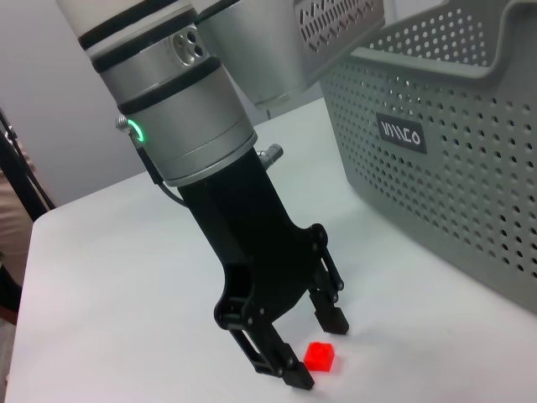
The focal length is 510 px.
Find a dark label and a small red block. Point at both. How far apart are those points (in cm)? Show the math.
Dark label: at (405, 133), depth ≈ 34.5 cm
Small red block: at (320, 354), depth ≈ 33.1 cm
Gap in the image plane ≈ 15.7 cm
Depth gap = 34.5 - 33.1 = 1.4 cm
Total distance = √(gap in the image plane² + depth gap²) = √(15.7² + 1.4²) = 15.8 cm
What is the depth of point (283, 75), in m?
0.264
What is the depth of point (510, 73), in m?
0.238
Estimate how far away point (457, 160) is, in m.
0.305
